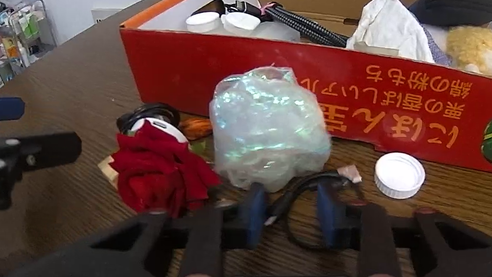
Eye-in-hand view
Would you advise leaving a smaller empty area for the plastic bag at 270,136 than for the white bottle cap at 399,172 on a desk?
No.

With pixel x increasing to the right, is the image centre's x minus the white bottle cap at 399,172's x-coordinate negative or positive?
Negative.

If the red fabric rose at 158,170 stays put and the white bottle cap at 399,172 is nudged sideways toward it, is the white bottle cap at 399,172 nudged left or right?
Left.

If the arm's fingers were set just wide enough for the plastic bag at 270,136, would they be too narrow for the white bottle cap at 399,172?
No.

